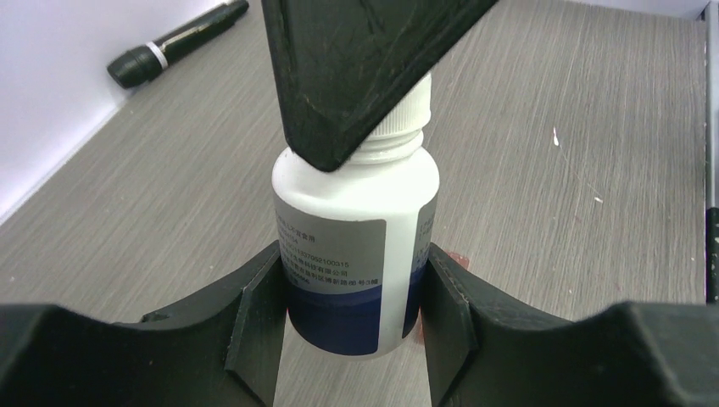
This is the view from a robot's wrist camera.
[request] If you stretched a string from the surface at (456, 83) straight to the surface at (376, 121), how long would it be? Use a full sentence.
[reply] The straight-line distance between the surface at (456, 83) and the surface at (376, 121) is 45.3 cm.
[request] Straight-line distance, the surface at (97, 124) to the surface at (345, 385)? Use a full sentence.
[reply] The surface at (97, 124) and the surface at (345, 385) sit about 47.4 cm from each other.
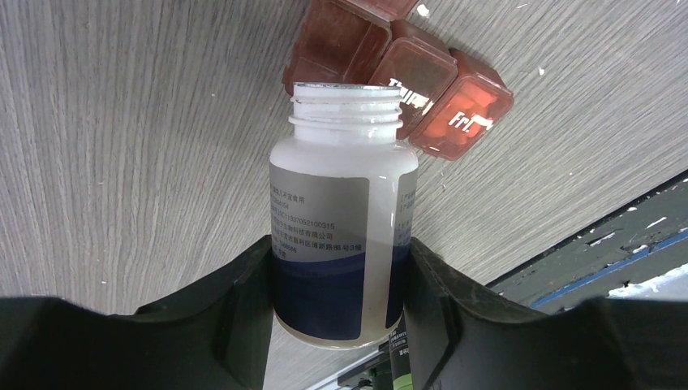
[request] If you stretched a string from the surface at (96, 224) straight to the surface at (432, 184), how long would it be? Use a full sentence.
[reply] The straight-line distance between the surface at (96, 224) and the surface at (432, 184) is 21.7 cm.
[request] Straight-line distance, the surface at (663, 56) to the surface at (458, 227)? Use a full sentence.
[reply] The surface at (663, 56) and the surface at (458, 227) sit about 13.4 cm from each other.
